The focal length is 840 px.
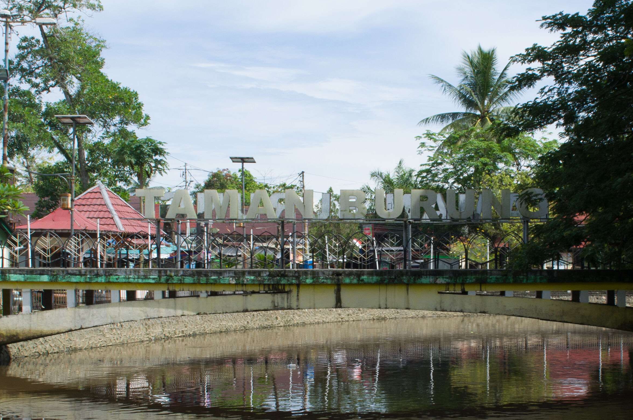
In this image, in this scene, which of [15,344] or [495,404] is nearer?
[495,404]

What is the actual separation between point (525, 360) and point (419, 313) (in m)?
21.8

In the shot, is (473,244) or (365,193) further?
(473,244)

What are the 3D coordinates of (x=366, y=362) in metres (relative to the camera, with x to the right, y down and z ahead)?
(2.05, 6.27, 34.32)

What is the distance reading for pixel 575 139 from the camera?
27.4m

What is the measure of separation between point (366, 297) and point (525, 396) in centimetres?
599

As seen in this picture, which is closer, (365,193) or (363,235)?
(365,193)

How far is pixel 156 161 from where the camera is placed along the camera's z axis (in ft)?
172

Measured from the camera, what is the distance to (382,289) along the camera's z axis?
27362mm

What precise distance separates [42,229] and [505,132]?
2154 cm

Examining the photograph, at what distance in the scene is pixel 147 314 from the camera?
31389mm

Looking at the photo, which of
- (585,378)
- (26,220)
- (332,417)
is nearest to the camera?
(332,417)

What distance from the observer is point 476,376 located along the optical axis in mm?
29935

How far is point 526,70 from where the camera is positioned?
28.5 m

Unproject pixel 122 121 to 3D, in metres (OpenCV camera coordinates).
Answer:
(-11.01, -5.01, 50.22)

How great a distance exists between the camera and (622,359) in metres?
34.5

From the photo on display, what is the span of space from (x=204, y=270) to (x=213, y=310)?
63.6 inches

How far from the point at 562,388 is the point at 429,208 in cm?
879

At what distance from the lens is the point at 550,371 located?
31233 mm

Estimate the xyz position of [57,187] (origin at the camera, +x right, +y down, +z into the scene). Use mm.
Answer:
(-14812, -1220, 50700)

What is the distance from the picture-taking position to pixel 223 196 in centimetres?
3439

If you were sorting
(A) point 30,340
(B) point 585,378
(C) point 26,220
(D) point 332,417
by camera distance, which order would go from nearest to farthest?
(D) point 332,417 < (B) point 585,378 < (A) point 30,340 < (C) point 26,220

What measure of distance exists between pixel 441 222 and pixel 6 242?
68.3 ft
